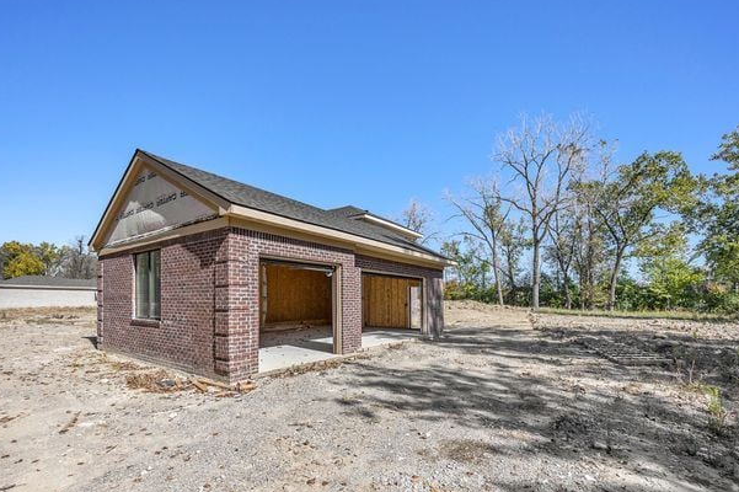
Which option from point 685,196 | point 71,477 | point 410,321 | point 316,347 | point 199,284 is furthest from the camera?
point 685,196

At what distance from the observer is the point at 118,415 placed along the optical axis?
560 cm

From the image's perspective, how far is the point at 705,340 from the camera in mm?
12276

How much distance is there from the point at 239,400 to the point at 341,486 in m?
3.23

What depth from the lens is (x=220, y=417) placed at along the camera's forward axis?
5.42 m

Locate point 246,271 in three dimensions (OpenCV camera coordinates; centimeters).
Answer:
(-232, 47, 734)

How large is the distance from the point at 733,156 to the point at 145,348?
95.0ft

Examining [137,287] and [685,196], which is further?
[685,196]

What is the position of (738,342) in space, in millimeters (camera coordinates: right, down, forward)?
(10946, 2870, 11881)

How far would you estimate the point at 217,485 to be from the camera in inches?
141

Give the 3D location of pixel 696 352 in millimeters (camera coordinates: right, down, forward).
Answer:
(8393, 2735, 10256)

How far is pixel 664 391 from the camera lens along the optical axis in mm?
6807

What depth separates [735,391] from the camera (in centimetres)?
681

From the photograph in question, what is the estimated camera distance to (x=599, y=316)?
22554mm

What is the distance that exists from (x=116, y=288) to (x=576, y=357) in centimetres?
1219

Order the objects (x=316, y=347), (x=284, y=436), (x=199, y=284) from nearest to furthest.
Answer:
(x=284, y=436)
(x=199, y=284)
(x=316, y=347)

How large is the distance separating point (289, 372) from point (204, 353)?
172 centimetres

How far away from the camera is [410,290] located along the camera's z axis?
16925mm

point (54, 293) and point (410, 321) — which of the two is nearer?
point (410, 321)

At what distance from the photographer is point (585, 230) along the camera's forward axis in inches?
1329

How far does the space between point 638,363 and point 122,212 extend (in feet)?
43.8

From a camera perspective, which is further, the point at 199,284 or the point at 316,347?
the point at 316,347

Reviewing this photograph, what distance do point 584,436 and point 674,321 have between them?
1830 centimetres
